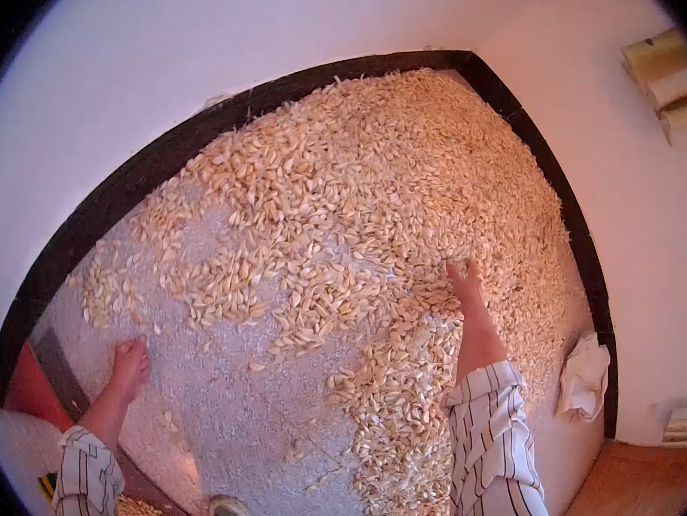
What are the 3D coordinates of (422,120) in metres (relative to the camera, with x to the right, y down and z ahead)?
(0.204, -0.367, 0.610)

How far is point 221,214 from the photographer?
448 millimetres

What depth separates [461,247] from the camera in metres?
0.563

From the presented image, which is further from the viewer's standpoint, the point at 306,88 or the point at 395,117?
the point at 395,117

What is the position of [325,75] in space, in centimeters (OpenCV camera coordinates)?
(-4.5, -40.3, 48.1)

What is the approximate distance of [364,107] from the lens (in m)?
0.570

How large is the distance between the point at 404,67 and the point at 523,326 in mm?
836

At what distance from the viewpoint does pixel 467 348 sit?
1.147 ft

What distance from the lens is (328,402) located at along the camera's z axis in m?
0.445

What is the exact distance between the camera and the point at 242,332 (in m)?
0.423

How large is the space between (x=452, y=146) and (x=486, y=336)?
0.534m

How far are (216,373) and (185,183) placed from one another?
0.355 m

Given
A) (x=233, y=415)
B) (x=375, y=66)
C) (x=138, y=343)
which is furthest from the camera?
(x=375, y=66)

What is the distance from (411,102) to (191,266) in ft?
2.188

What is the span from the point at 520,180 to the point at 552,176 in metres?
0.247

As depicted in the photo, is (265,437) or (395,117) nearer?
(265,437)

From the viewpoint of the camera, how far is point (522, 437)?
0.181m

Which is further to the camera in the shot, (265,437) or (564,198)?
(564,198)

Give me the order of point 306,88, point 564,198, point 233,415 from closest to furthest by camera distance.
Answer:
1. point 233,415
2. point 306,88
3. point 564,198

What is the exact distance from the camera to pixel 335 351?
0.470 meters

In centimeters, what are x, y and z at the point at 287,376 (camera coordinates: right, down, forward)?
(-10.3, 21.1, 43.4)

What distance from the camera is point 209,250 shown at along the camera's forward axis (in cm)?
43.2

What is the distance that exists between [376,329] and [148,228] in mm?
489
